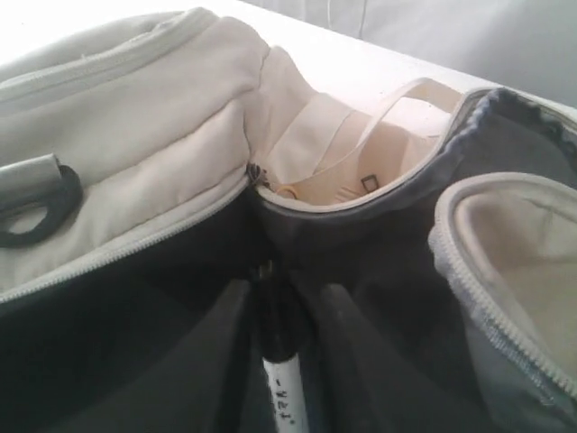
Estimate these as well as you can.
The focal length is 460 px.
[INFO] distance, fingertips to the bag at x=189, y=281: 15 cm
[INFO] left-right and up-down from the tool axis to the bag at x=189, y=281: left by 5 cm / down by 6 cm
